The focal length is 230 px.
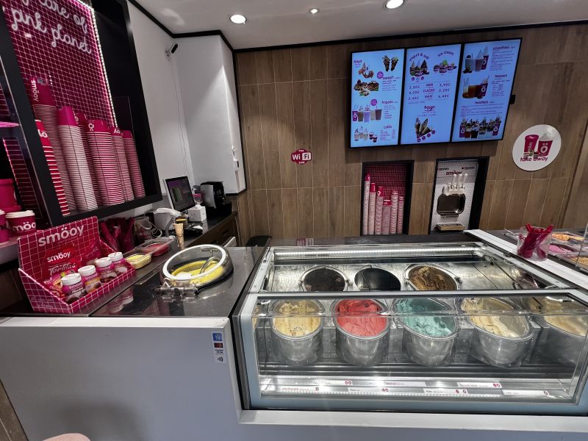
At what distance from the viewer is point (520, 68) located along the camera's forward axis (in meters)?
2.80

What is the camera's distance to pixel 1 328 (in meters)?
0.80

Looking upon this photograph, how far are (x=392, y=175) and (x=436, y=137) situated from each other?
691mm

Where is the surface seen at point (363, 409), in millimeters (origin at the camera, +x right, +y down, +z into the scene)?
(263, 716, 871)

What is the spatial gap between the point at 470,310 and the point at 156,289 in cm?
125

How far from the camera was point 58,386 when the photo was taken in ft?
2.77

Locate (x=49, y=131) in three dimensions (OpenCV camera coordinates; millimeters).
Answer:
(-1309, -478, 1233)

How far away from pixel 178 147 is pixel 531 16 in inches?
165

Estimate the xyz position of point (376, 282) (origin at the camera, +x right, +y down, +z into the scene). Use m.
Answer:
(0.41, 0.31, 1.16)

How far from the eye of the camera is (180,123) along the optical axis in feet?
8.88

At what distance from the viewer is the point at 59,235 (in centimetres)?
98

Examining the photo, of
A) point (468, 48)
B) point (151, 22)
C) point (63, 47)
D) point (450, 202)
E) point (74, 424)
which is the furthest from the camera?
point (450, 202)

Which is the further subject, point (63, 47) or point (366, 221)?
point (366, 221)

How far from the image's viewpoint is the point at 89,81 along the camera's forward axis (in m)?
1.58

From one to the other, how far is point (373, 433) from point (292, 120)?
3.17 m

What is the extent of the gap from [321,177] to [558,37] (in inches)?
124

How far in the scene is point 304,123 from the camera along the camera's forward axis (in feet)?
10.3

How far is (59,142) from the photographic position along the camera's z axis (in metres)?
1.28

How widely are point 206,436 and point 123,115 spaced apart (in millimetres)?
2055

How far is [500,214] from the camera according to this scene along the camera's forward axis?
324 cm

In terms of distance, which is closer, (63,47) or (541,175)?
(63,47)

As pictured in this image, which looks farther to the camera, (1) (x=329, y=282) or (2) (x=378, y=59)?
(2) (x=378, y=59)

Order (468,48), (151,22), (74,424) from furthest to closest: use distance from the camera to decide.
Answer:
(468,48)
(151,22)
(74,424)
